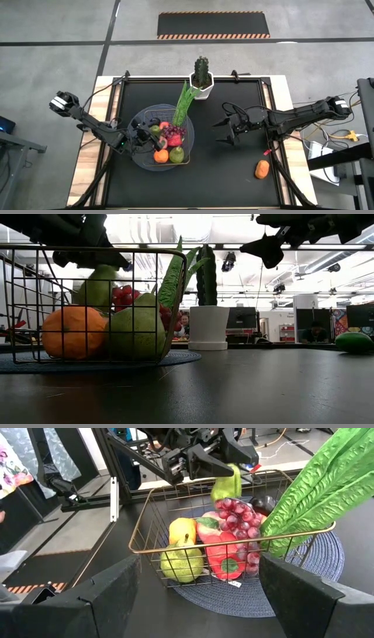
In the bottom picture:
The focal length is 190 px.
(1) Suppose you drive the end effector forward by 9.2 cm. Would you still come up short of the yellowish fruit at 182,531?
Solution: yes
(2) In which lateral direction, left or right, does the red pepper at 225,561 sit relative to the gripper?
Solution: right
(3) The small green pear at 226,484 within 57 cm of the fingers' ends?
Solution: yes
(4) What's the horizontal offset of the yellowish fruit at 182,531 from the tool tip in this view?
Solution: left 1.5 cm
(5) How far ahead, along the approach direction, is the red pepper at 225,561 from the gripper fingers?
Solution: approx. 18.2 cm
